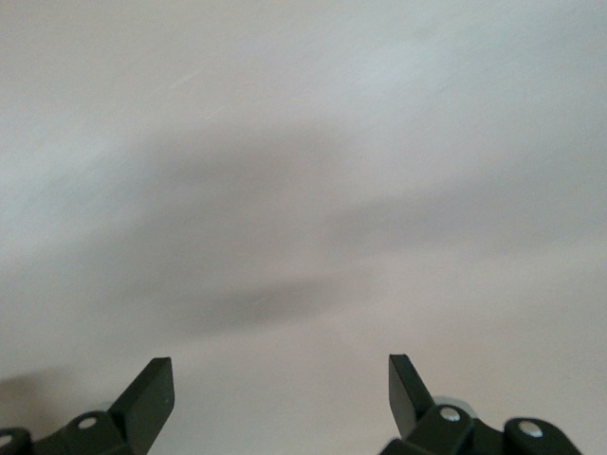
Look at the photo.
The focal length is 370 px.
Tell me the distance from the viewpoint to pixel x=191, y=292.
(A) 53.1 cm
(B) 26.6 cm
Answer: (B)
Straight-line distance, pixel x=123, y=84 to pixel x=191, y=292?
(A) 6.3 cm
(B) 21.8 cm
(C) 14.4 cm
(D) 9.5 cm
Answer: (C)
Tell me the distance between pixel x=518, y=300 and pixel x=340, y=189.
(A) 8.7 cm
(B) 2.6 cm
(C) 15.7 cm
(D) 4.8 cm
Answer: (C)
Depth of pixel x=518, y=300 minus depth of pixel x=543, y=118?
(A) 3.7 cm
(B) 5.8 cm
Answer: (A)
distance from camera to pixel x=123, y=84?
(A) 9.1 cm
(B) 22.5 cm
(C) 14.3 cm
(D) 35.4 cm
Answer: (B)
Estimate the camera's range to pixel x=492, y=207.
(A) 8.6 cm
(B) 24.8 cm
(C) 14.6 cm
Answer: (B)
